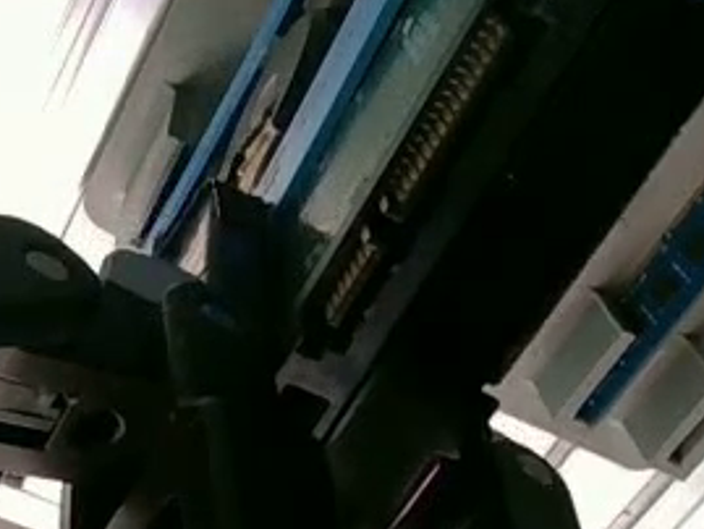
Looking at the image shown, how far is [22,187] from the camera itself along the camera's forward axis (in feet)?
0.967

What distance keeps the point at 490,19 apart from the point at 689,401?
23.9 cm

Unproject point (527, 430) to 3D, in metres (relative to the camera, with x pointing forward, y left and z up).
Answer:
(0.349, -0.058, -0.056)

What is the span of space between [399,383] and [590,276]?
21.7 centimetres

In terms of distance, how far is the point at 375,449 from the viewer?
11.6 cm

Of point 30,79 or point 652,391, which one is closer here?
point 30,79

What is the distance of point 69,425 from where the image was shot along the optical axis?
0.350 ft

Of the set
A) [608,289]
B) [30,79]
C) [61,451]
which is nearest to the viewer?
[61,451]

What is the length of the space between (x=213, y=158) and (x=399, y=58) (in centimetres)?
8.7

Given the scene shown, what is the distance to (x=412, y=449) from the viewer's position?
0.117 meters

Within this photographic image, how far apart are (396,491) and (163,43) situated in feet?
0.626

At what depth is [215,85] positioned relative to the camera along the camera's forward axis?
28.4cm

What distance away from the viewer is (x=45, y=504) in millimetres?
343

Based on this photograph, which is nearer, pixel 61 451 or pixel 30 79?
pixel 61 451

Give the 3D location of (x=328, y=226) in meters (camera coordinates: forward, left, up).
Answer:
(0.130, 0.003, 0.005)

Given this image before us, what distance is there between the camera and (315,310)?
11.6cm

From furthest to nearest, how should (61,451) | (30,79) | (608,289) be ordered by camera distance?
1. (608,289)
2. (30,79)
3. (61,451)

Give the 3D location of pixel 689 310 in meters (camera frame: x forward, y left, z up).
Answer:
(0.296, -0.092, -0.013)

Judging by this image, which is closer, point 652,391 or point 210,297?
point 210,297

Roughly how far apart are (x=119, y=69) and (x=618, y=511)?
8.99 inches

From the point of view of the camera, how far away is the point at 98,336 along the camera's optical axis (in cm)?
11.1

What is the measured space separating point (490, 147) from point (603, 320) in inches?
8.44

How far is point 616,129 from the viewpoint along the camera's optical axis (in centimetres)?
10.5
